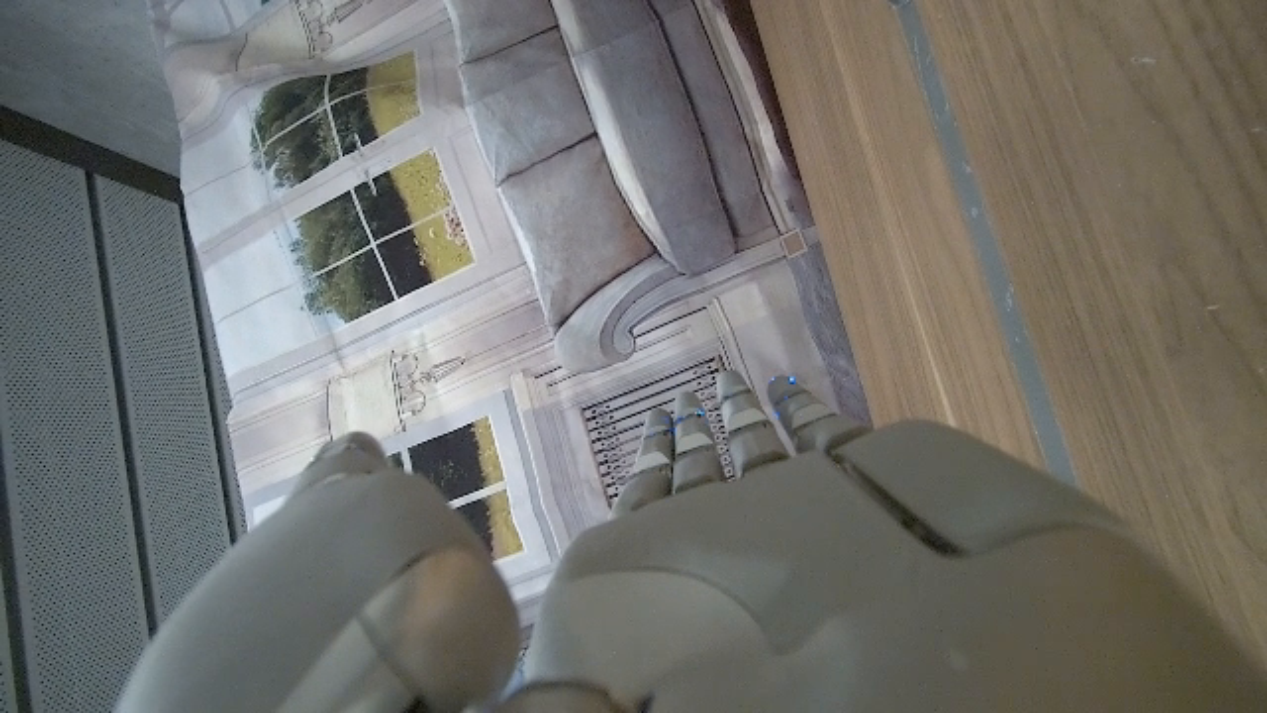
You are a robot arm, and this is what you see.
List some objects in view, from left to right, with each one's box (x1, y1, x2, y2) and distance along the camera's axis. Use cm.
- gray perforated panel: [97, 178, 230, 622]; 115.0 cm
- gray perforated panel: [192, 265, 247, 541]; 123.0 cm

